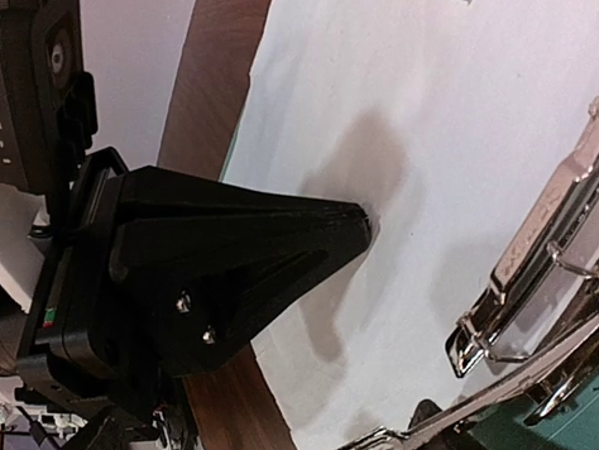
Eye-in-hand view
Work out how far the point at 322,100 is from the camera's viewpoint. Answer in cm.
Roughly 18.1 centimetres
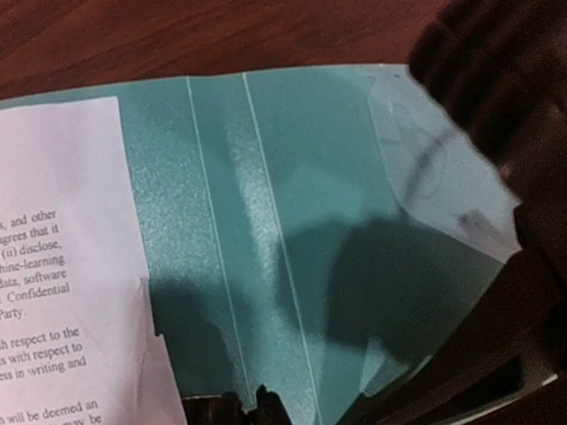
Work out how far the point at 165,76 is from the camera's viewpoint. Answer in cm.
Roughly 12.9 centimetres
